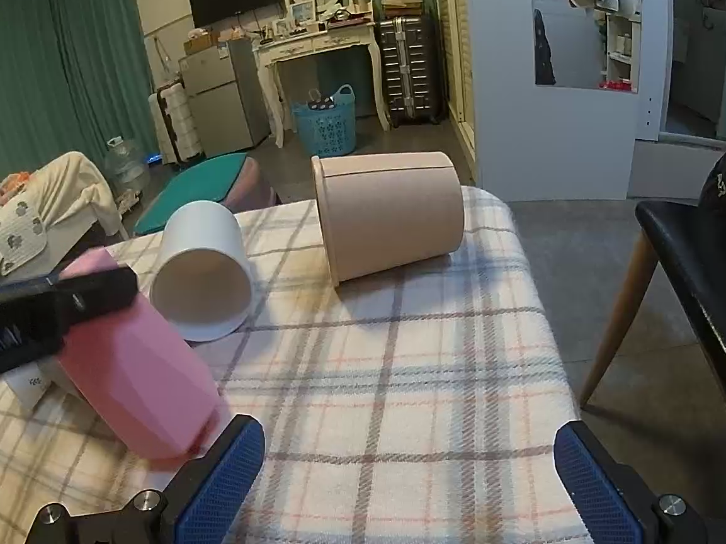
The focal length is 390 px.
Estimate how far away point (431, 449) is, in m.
0.168
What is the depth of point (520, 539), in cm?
13.1
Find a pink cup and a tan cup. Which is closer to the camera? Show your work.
Pink cup: pixel (129, 362), depth: about 13.2 cm
Tan cup: pixel (388, 209), depth: about 21.8 cm
Compare the depths: 13.2 < 21.8
Answer: pink cup
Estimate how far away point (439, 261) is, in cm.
27.1
